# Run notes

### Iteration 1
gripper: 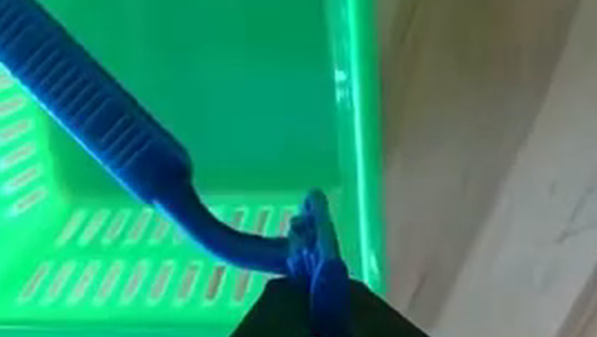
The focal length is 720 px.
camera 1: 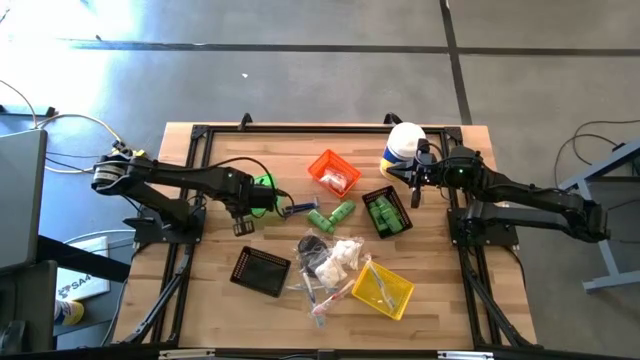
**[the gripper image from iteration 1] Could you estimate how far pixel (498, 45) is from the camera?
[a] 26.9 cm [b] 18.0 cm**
b

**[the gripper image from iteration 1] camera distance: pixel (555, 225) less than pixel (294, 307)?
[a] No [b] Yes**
a


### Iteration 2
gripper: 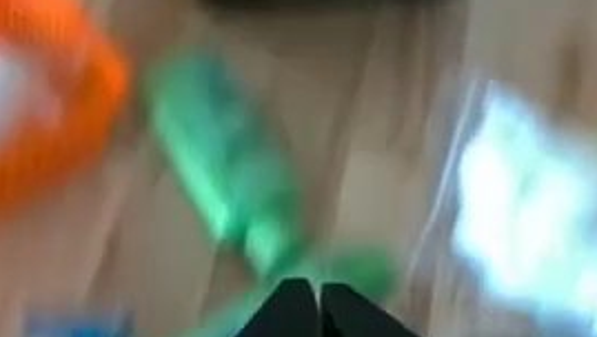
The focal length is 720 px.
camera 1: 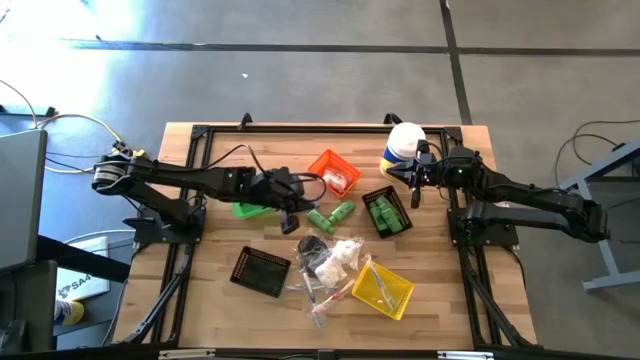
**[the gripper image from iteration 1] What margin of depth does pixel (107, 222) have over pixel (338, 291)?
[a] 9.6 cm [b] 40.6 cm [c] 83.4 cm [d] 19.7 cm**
a

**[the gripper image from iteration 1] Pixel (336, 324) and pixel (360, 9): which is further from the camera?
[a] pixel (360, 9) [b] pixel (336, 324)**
a

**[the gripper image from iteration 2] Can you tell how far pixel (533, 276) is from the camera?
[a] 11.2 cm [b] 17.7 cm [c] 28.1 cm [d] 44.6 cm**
c

